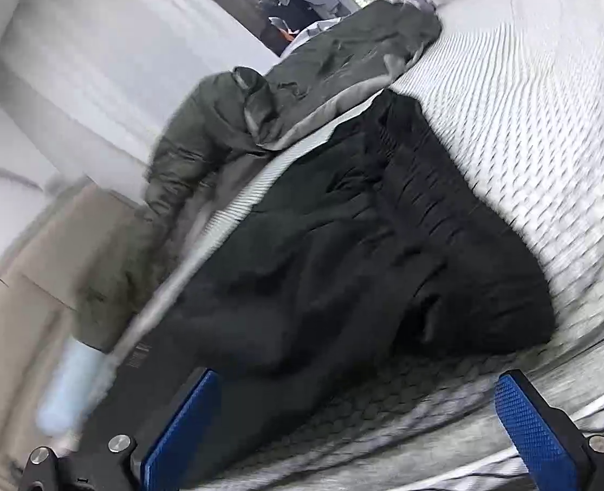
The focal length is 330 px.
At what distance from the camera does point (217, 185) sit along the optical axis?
0.92 m

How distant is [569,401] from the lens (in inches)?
3.62

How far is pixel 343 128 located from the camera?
405 mm

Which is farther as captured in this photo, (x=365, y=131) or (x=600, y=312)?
(x=365, y=131)

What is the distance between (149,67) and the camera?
1.73 meters

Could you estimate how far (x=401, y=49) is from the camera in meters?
0.54

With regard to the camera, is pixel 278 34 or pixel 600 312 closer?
pixel 600 312

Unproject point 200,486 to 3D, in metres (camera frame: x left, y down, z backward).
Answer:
(0.092, 0.189, -0.208)

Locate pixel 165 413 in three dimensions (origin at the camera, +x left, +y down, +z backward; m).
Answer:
(0.042, 0.047, -0.083)

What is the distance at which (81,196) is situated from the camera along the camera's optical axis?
1.90 meters

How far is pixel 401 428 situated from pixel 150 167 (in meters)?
1.21

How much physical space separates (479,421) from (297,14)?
13.623ft

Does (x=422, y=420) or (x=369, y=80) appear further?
(x=369, y=80)

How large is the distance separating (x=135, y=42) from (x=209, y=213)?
1.61m

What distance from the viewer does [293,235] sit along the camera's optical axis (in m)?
0.22

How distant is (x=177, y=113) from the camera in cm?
96.9

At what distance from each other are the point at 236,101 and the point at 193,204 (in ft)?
1.03
